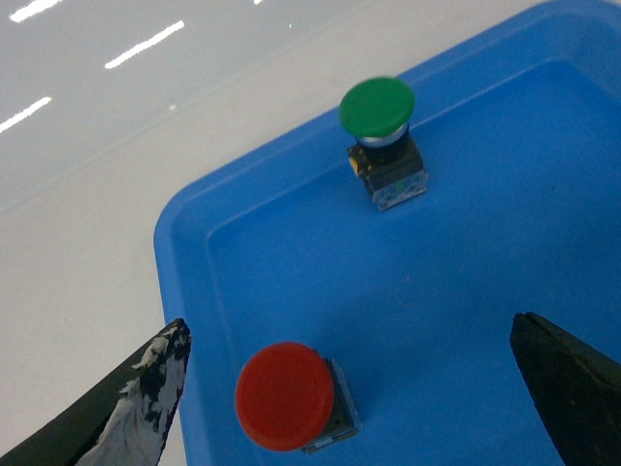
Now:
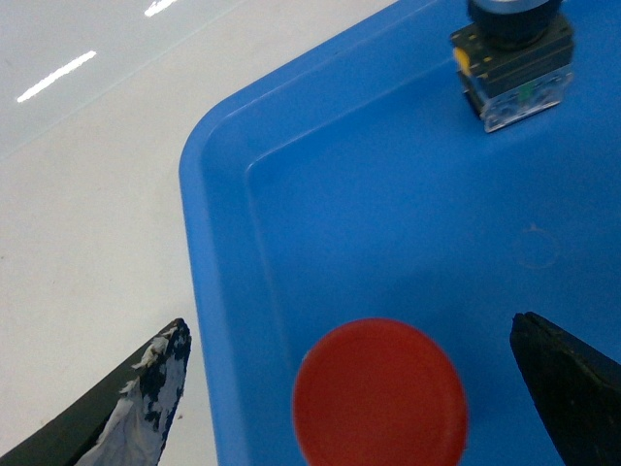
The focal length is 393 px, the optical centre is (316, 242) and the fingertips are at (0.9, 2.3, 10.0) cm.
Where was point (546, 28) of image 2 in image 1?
[403, 149]
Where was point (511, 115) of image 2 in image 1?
[394, 199]
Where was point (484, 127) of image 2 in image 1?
[377, 207]
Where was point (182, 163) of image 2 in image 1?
[157, 231]
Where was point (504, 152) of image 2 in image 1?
[391, 224]
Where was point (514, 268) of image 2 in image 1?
[397, 306]
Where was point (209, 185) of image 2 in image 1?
[178, 249]
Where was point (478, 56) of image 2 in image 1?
[363, 165]
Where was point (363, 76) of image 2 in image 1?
[291, 168]
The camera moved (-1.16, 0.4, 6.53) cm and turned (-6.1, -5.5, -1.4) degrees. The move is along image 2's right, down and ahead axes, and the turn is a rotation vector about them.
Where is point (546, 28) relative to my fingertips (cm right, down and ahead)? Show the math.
In image 1: (403, 149)
Lens distortion: small
Without the rotation = (403, 149) rotated by (6.1, 5.5, 1.4) degrees = (450, 103)
Disparity in x = 450 − 546 = -96 px
Pixels from centre = 450 − 316 = 134 px
Depth = (focal length × move right − pixels from centre × move ahead) / disparity = (393 × (-1.16) − 134 × 6.53) / (-96) = (-455.88 − 875.02) / (-96) = -1330.9 / (-96) = 13.9 cm
Right of the camera ≈ 8.3 cm
Down from the camera ≈ -7.7 cm
Offset = (right, down, depth) − fingertips = (8.3, -7.7, 13.9) − (0.9, 2.3, 10.0) = (7.4, -10.0, 3.9) cm
Between the fingers? no
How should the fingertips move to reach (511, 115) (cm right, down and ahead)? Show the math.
In image 1: (394, 199)
Lens distortion: small
Without the rotation = (394, 199) rotated by (6.1, 5.5, 1.4) degrees = (437, 157)
Disparity in x = 437 − 511 = -74 px
Pixels from centre = 437 − 316 = 121 px
Depth = (focal length × move right − pixels from centre × move ahead) / disparity = (393 × (-1.16) − 121 × 6.53) / (-74) = (-455.88 − 790.13) / (-74) = -1246.01 / (-74) = 16.8 cm
Right of the camera ≈ 8.4 cm
Down from the camera ≈ -5.6 cm
Offset = (right, down, depth) − fingertips = (8.4, -5.6, 16.8) − (0.9, 2.3, 10.0) = (7.5, -7.9, 6.8) cm
Between the fingers? no
